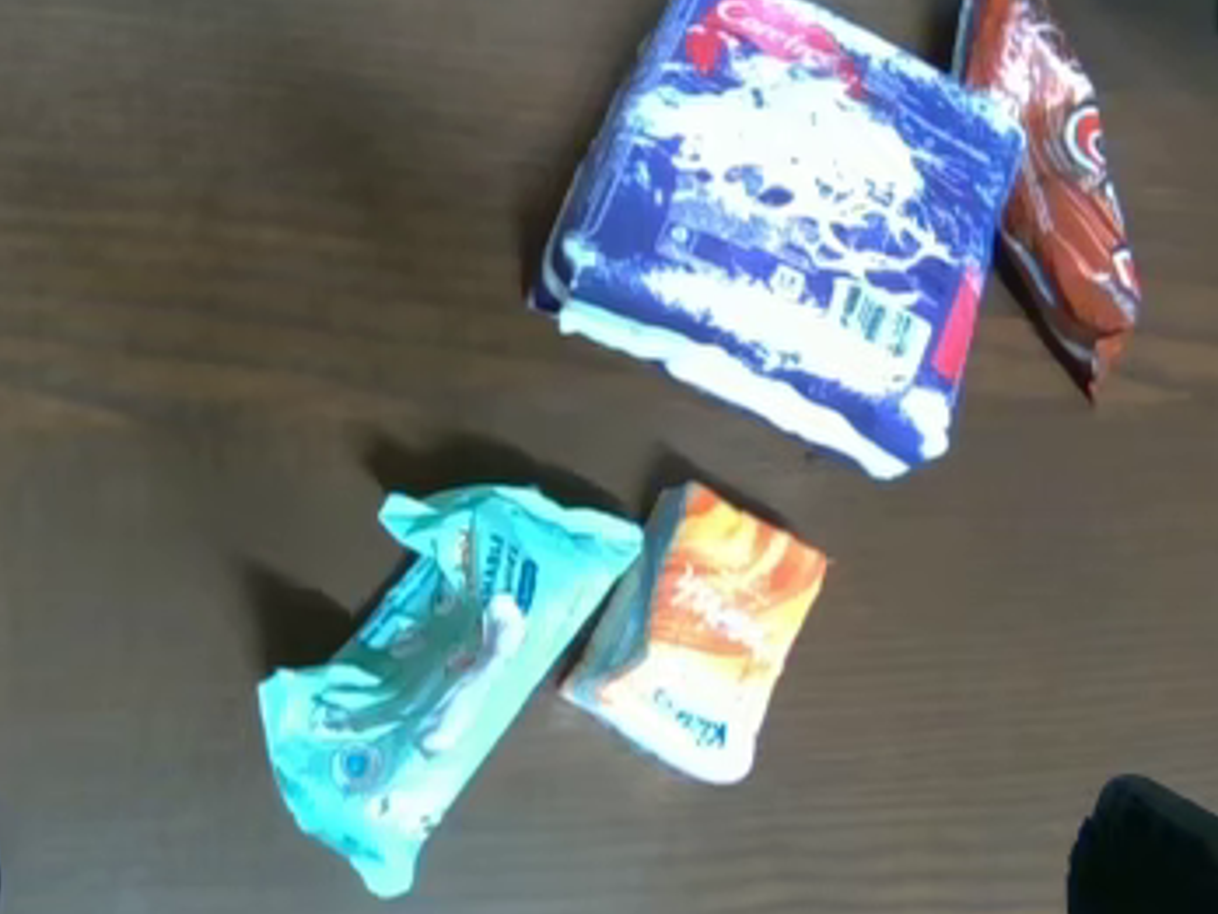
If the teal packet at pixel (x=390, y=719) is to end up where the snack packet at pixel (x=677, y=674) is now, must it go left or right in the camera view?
right
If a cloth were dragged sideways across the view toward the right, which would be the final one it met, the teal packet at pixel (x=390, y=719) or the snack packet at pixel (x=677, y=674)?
the snack packet
